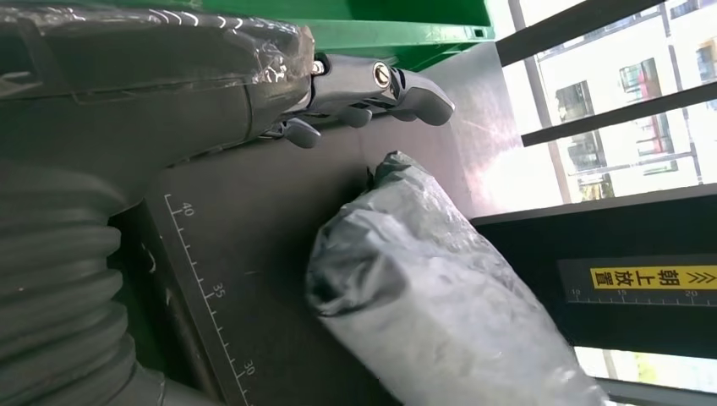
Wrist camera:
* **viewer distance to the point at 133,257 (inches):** 6
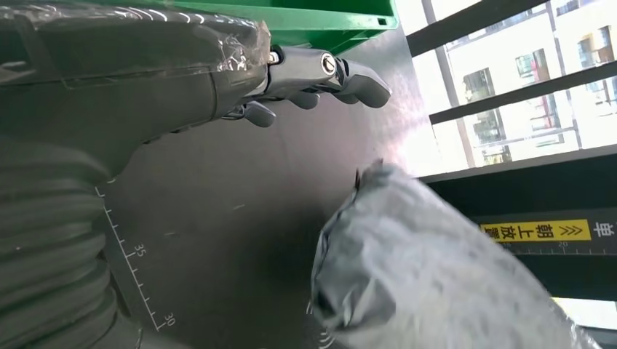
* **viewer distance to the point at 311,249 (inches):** 12
